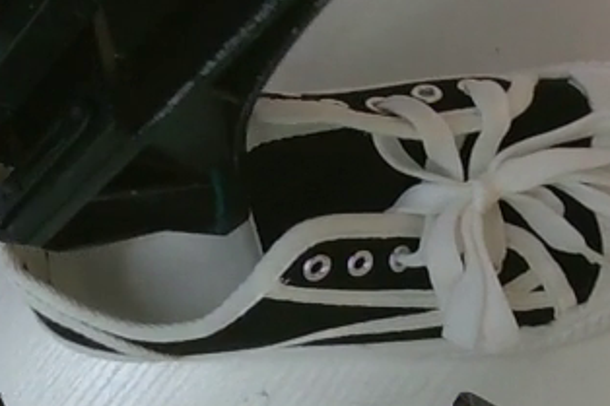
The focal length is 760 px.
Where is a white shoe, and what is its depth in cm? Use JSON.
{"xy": [525, 210], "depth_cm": 23.3}
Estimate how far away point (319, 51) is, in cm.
29.8
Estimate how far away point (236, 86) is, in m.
0.158
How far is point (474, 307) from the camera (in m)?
0.227
